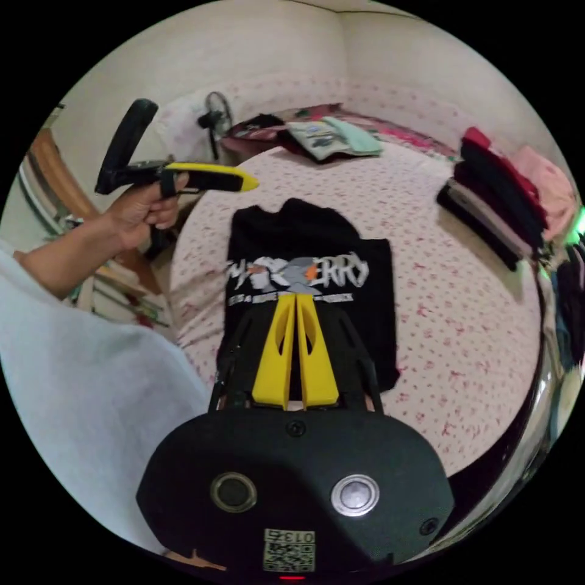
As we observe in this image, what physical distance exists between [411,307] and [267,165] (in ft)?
1.876

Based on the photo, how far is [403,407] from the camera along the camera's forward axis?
16.0cm

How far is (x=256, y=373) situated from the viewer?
6.8cm

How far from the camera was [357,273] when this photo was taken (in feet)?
0.791

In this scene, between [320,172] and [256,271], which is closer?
[256,271]

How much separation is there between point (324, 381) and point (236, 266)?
25.2 cm

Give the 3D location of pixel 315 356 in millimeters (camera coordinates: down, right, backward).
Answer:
(27, 11, -75)

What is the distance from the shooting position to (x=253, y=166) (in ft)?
1.557

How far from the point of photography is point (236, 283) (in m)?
0.262

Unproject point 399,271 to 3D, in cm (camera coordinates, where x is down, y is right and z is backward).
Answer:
(-4.1, 17.4, -24.2)

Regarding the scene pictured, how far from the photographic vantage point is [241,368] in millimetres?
69

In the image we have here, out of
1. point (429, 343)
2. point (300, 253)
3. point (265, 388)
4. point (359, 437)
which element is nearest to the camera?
point (359, 437)

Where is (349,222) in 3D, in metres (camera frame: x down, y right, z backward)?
(-0.140, 0.109, -0.293)

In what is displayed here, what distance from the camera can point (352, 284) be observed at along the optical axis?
23.6 cm

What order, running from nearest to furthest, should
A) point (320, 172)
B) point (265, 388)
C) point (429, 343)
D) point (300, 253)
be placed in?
1. point (265, 388)
2. point (429, 343)
3. point (300, 253)
4. point (320, 172)

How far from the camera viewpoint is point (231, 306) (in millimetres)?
246

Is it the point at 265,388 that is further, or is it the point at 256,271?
the point at 256,271

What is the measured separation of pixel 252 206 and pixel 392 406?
42.9 centimetres

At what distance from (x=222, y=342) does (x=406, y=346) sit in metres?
0.254

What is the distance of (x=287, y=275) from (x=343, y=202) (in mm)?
221

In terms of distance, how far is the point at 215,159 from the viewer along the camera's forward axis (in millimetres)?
1111

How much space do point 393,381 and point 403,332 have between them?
0.222 feet
